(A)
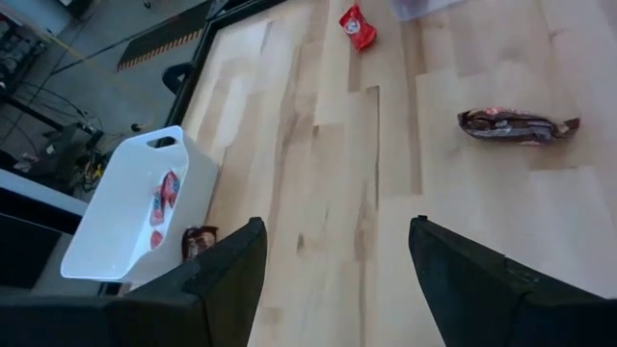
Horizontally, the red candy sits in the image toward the left.
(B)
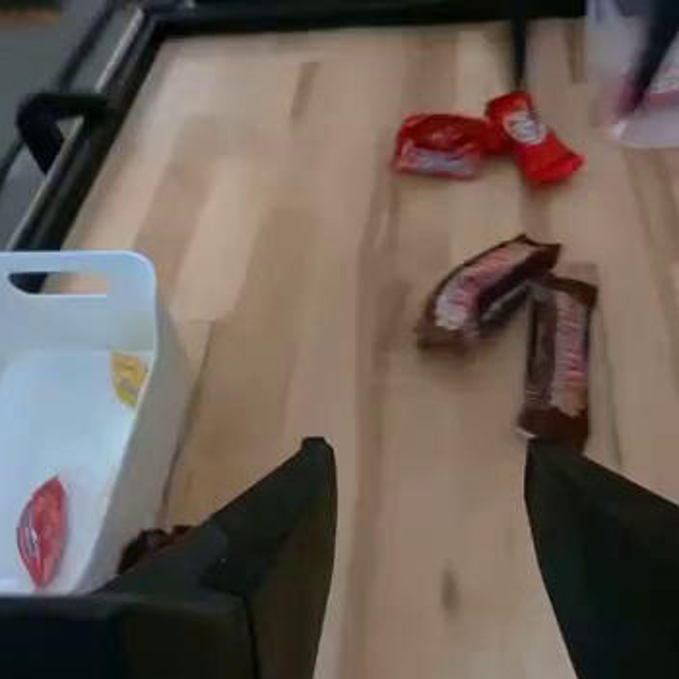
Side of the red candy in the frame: left.
